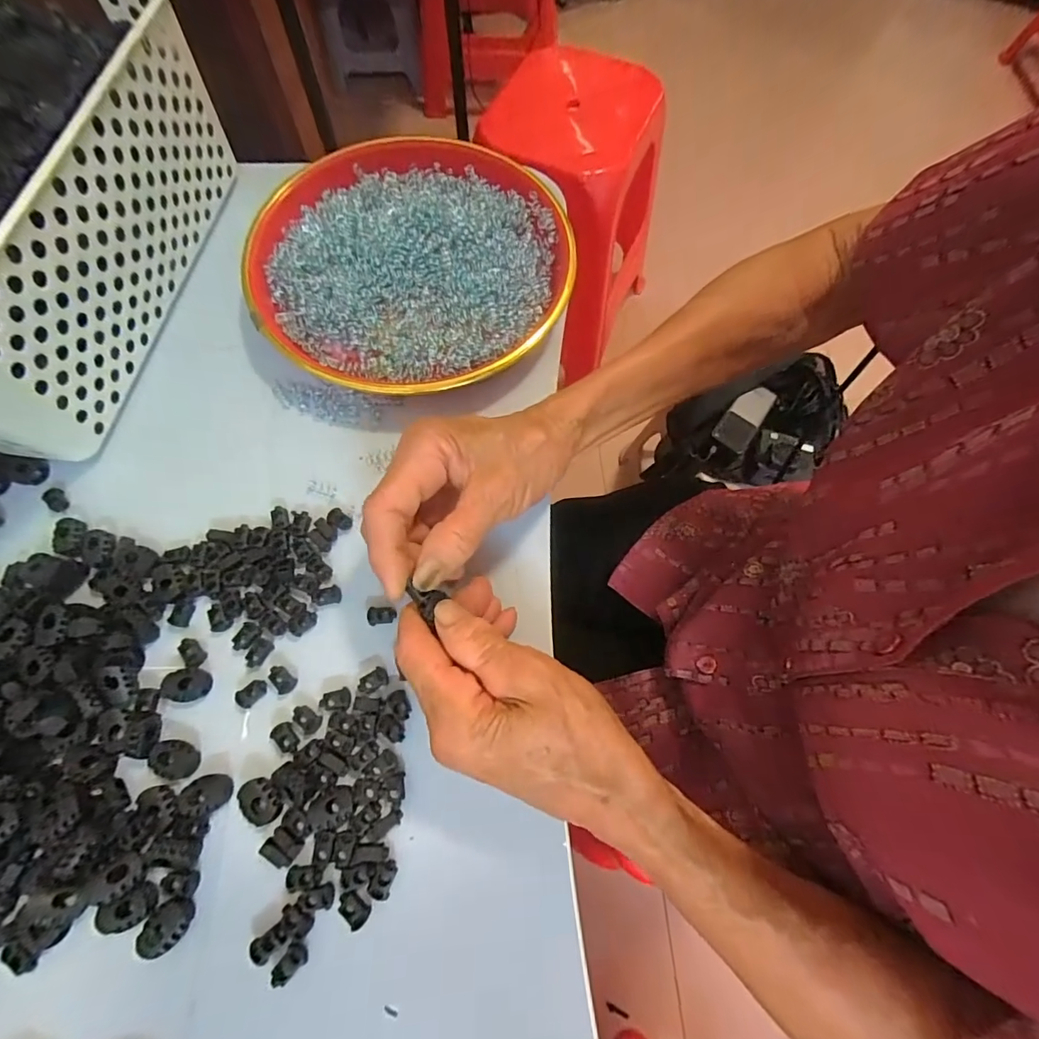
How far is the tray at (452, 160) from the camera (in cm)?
33.9
